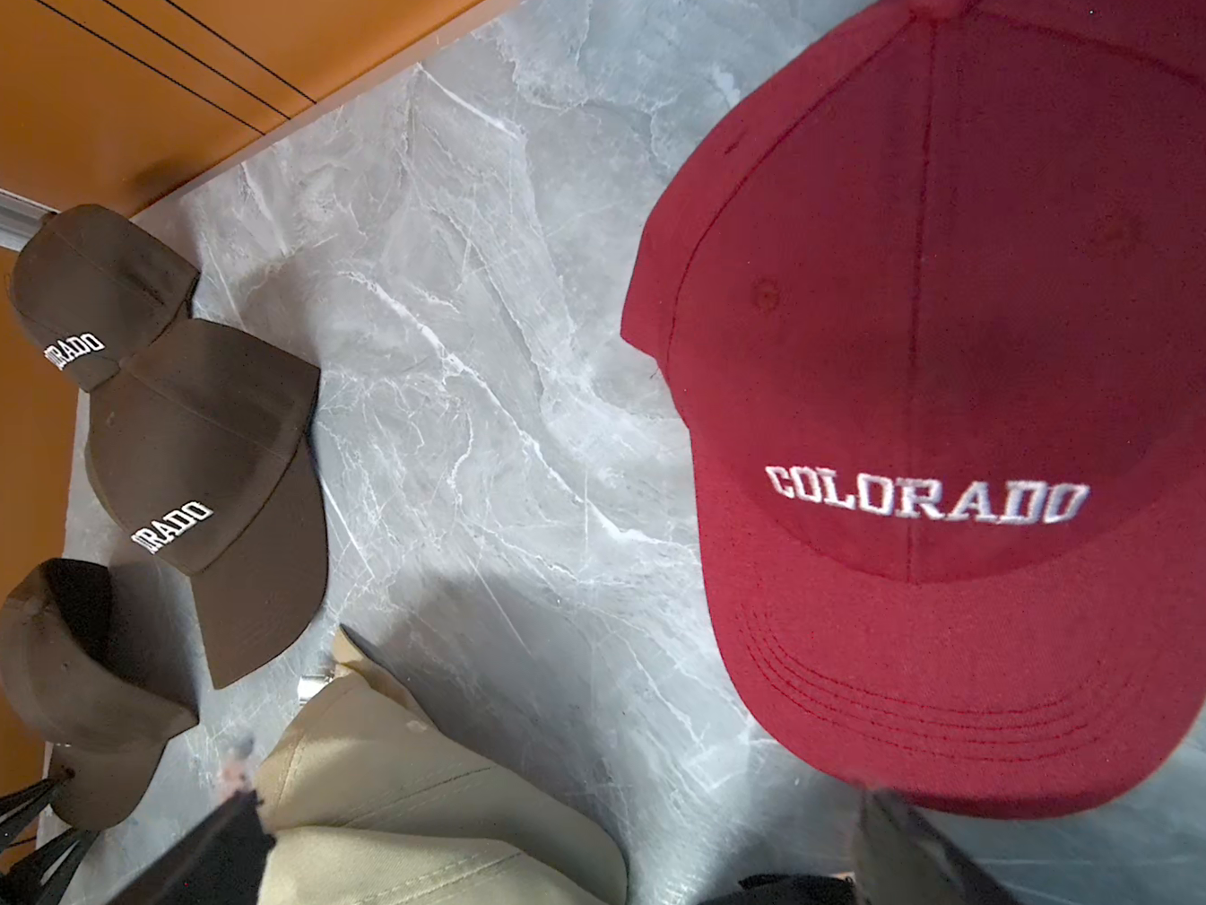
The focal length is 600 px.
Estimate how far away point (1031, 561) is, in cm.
17.8
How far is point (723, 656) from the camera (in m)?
0.256
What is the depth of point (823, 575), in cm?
21.3
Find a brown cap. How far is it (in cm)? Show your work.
Pixel: (108, 726)
Opposite edges: (18, 586), (143, 794)
Apparent span = sqrt((143 - 18)^2 + (794 - 586)^2) = 243 px
Actual span: about 19.2 cm
Distance from the camera = focal length * actual span / apparent span = 600 * 19.2 / 243 = 47.4 cm
